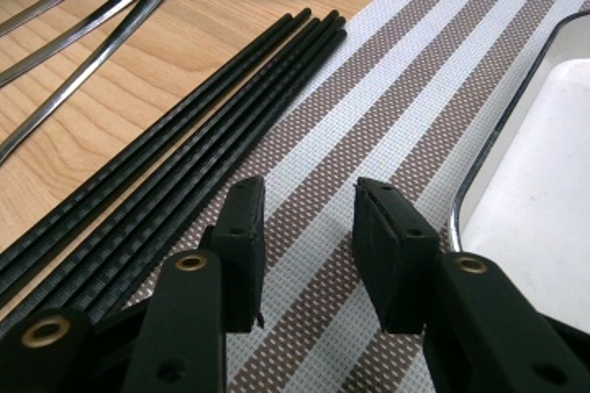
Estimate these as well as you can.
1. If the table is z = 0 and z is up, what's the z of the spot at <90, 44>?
0 cm
